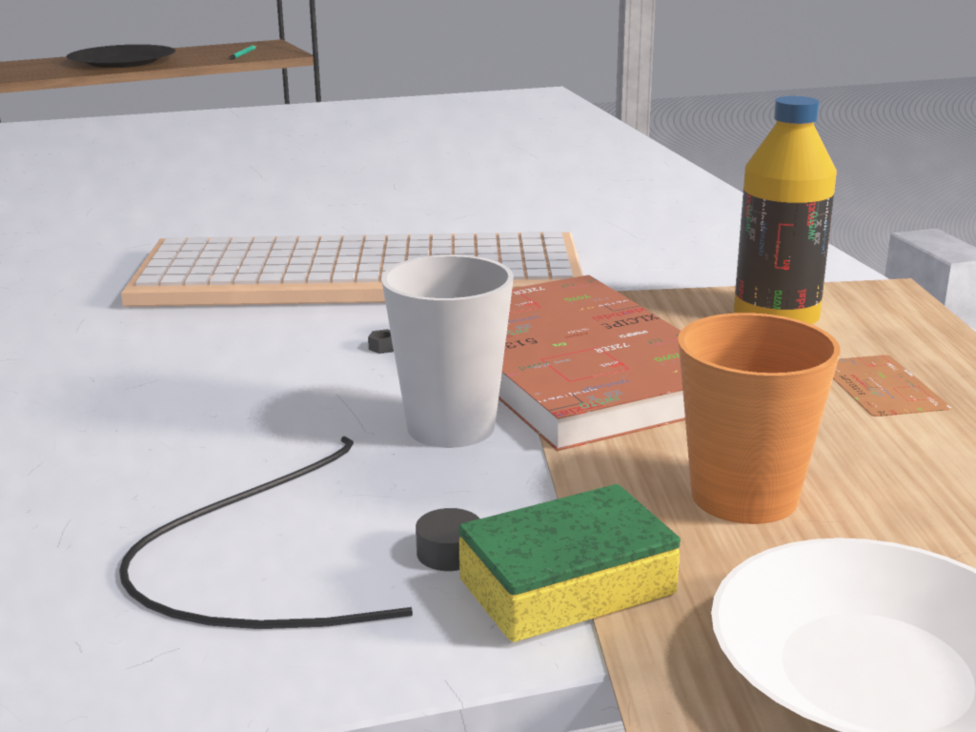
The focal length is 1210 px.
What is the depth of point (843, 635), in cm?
54.4
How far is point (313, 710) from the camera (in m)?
0.510
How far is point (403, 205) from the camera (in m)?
1.182
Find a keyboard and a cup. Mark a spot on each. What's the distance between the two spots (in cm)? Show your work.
Keyboard: pixel (326, 266), depth: about 96.4 cm
Cup: pixel (752, 411), depth: about 60.1 cm
Offset in the image plane: about 28.0 cm
Depth offset = 96.4 - 60.1 = 36.3 cm
Straight-line distance = sqrt(offset in the image plane^2 + depth offset^2) = sqrt(28.0^2 + 36.3^2) = 45.8 cm
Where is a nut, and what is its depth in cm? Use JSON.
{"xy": [380, 341], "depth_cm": 84.8}
